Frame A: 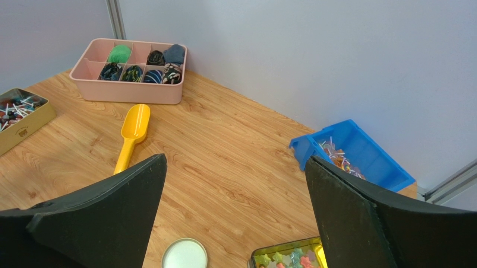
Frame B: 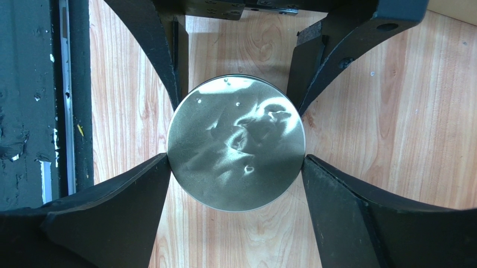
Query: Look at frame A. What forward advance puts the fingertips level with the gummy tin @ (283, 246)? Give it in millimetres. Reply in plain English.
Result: Estimated 46 millimeters.
